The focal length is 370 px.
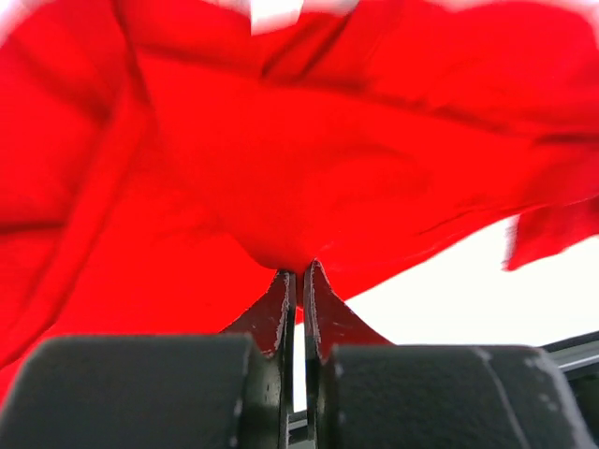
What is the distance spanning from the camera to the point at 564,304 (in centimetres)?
37.5

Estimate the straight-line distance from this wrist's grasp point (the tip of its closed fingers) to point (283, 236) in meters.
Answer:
0.075

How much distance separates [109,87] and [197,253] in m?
0.102

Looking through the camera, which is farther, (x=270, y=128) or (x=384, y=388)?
(x=270, y=128)

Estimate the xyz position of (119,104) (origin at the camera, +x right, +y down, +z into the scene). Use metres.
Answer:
(-0.094, -0.062, 0.185)

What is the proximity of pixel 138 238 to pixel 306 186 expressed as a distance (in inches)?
4.04

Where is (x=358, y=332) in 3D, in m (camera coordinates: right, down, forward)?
(0.012, 0.023, 0.079)

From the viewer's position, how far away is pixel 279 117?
8.14 inches

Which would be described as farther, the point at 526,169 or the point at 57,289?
the point at 526,169

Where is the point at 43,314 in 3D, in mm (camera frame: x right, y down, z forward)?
(-148, 50, 205)

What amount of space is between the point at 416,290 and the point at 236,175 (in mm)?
184

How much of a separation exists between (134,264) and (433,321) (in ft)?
0.822

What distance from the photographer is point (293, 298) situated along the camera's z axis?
0.335 ft

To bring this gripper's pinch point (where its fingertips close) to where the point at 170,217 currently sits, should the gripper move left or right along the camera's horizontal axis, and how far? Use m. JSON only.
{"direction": "left", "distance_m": 0.077}

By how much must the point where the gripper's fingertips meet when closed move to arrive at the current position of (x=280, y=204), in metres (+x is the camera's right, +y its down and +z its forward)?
(-0.013, -0.031, 0.069)

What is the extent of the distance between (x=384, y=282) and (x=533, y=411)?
250 millimetres

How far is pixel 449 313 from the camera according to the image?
1.078 feet

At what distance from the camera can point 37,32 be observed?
173mm

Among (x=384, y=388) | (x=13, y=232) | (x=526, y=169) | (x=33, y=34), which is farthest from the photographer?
(x=526, y=169)

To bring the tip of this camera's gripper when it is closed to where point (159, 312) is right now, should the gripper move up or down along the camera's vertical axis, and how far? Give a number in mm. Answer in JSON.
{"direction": "down", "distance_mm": 37}

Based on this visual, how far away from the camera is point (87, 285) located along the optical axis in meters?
0.209

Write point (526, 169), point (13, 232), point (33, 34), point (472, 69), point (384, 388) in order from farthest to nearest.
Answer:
point (526, 169), point (472, 69), point (13, 232), point (33, 34), point (384, 388)

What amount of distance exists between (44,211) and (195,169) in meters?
0.084

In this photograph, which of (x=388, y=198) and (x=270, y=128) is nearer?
(x=270, y=128)

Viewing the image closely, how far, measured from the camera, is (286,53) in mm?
198

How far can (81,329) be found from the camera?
0.217 meters

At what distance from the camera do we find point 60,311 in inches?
8.21
